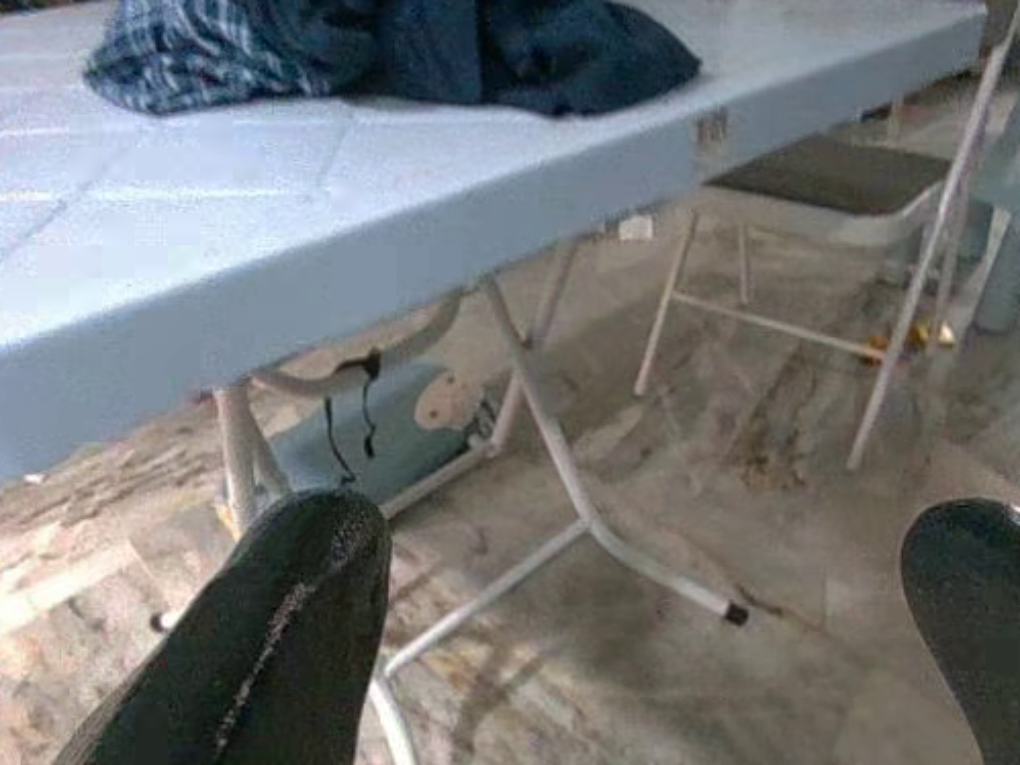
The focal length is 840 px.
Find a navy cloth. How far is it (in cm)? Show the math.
Position in the image: (191, 46)
Edge pixels: (101, 49), (685, 49)
Size in the image = 685 - 101 = 584 px
Actual size: about 34.8 cm
Depth = focal length * actual size / size in the image = 840 * 34.8 / 584 = 50.1 cm
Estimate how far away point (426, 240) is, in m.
0.336
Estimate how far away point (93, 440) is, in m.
0.278
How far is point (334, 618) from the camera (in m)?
0.080
